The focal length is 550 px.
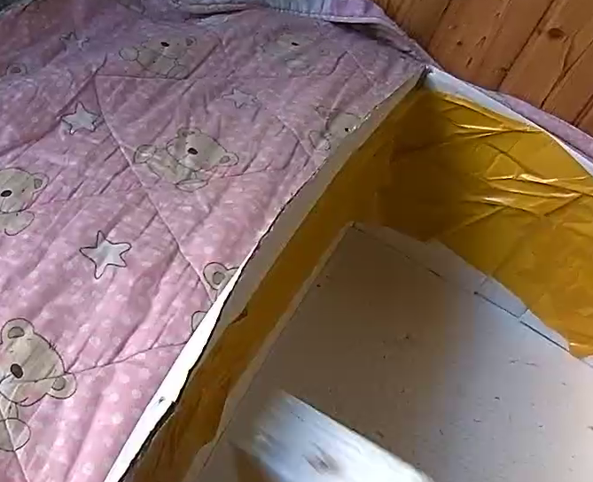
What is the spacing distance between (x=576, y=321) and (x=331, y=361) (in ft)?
0.530

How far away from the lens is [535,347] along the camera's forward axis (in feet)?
1.040

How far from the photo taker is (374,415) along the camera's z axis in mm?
256

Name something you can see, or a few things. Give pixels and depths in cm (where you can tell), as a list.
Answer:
- wood-panelled wall (586, 9): 47.0 cm
- small white packet (338, 470)

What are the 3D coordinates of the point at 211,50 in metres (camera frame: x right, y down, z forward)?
(-0.077, -0.164, 0.445)

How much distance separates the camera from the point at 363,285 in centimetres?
31.2

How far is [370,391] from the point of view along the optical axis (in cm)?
26.5

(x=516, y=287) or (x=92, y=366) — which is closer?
(x=92, y=366)

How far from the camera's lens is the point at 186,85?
0.411m

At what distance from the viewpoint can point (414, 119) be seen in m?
0.281

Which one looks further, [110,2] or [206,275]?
[110,2]

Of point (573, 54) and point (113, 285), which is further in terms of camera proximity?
point (573, 54)

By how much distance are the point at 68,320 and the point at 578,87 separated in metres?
0.532

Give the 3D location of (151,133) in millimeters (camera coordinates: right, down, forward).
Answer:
(-101, -77, 365)

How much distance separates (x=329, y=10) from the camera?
0.544 meters

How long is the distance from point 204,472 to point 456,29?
0.512m

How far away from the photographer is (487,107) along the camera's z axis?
261 millimetres

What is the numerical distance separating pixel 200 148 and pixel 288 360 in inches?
6.69
